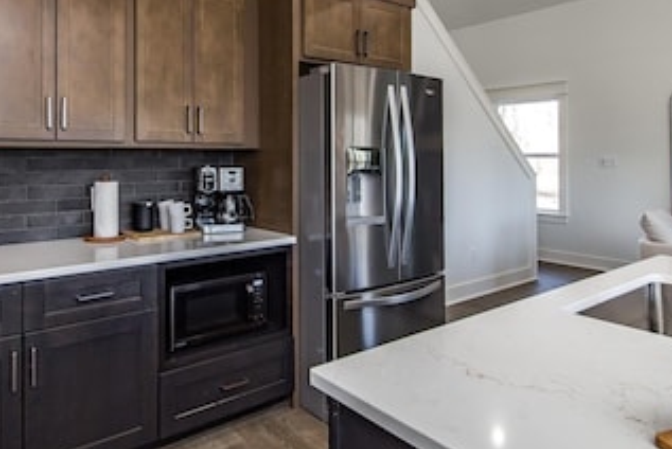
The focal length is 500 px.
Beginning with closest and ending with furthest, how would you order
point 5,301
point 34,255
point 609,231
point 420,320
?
point 5,301, point 34,255, point 420,320, point 609,231

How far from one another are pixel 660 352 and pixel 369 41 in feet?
7.22

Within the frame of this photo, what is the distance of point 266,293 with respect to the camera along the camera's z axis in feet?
8.44

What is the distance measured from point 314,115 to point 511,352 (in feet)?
5.34

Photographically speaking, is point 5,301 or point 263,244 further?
point 263,244

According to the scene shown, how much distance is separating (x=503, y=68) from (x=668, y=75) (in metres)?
1.73

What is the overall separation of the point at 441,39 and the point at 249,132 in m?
2.44

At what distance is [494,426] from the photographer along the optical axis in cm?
91

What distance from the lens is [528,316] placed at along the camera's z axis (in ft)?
4.82

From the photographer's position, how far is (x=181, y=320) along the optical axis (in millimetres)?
2245

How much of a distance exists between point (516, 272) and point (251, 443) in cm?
374

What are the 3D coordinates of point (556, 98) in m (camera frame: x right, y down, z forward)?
(2.56, -1.59, 6.50)

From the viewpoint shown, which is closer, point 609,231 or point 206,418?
point 206,418

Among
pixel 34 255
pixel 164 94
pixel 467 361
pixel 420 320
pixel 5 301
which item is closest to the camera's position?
pixel 467 361

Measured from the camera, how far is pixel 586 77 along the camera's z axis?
245 inches

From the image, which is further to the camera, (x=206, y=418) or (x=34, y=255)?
(x=206, y=418)

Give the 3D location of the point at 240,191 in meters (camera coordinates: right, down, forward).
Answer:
(-0.58, -0.20, 2.87)

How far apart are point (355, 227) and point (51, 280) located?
4.75ft

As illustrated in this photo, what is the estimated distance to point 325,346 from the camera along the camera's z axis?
2666 millimetres

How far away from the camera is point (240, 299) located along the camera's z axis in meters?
2.50

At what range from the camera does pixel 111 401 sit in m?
2.03

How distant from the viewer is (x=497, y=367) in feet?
3.70

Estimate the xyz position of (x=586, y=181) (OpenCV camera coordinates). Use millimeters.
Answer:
(2763, -587, 6429)
